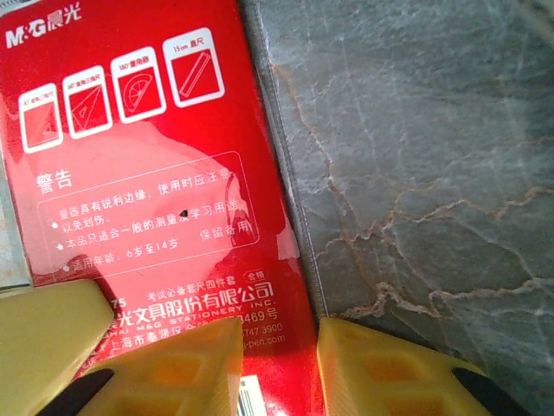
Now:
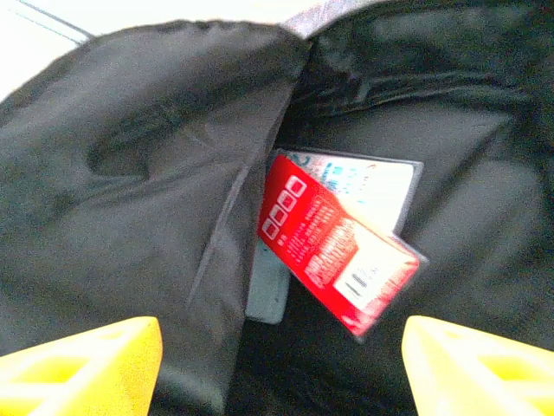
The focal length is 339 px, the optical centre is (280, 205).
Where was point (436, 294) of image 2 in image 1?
out of view
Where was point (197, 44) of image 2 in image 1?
out of view
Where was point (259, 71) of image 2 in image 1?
out of view
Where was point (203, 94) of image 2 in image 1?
out of view
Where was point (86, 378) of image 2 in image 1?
on the gripper
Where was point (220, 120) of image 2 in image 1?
out of view
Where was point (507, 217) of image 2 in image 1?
out of view
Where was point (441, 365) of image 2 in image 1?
on the gripper
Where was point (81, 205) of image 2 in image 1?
out of view
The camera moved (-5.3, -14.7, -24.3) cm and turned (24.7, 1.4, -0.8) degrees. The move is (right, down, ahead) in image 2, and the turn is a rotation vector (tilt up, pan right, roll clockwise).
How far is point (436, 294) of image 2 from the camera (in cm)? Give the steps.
In image 1: out of view, so can't triangulate
Estimated depth ~ 24.6 cm
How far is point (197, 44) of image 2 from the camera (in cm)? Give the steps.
In image 1: out of view, so can't triangulate
Estimated depth ~ 20.7 cm
